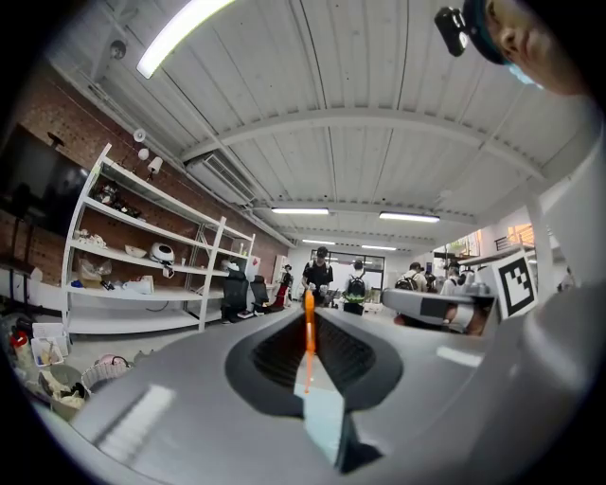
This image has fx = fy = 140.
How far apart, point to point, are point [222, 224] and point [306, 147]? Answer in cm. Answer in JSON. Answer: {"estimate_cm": 184.1}
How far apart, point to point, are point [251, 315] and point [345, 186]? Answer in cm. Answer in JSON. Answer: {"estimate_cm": 271.7}
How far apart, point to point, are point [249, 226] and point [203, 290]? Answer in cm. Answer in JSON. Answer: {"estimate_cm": 233.1}
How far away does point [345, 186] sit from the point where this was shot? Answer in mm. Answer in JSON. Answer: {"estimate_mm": 2393}
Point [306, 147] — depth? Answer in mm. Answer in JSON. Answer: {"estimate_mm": 1711}
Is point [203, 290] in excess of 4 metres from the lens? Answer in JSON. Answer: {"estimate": false}
